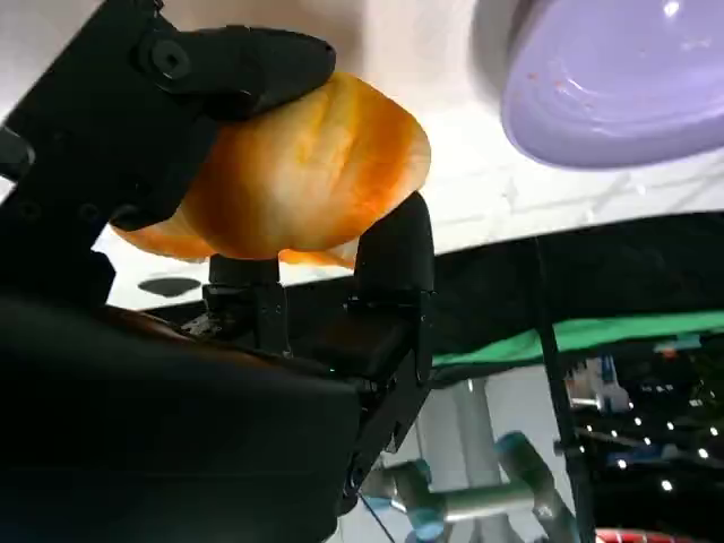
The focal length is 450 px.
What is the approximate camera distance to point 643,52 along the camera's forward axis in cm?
18.3

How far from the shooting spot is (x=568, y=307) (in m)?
0.741

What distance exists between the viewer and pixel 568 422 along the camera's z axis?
669mm

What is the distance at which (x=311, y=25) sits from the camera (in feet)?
0.493

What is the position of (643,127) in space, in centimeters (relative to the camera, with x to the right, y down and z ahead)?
(14.5, -7.7, 22.8)

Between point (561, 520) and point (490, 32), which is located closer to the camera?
point (490, 32)

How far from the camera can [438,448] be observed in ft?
5.479

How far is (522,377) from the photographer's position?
1610 millimetres

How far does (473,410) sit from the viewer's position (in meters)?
1.645

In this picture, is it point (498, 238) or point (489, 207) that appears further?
point (498, 238)

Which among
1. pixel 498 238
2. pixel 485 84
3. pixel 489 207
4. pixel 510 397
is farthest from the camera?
pixel 510 397

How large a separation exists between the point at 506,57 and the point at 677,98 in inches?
4.02

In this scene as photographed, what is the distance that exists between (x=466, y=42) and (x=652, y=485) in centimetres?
543.5

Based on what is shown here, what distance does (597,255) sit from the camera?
747 mm

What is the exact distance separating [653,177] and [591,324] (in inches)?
18.17

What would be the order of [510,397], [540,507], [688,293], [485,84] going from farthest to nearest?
[510,397], [540,507], [688,293], [485,84]

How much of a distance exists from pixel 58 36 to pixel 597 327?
31.94 inches

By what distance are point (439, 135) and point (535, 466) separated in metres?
1.238

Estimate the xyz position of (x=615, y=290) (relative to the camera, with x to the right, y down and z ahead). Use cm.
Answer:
(42.1, 2.4, 73.2)

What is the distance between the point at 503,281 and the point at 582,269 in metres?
0.130

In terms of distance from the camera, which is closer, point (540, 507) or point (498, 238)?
point (498, 238)

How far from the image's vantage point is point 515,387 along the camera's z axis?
161.4 centimetres

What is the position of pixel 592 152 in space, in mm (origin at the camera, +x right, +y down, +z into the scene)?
(118, -63, 226)
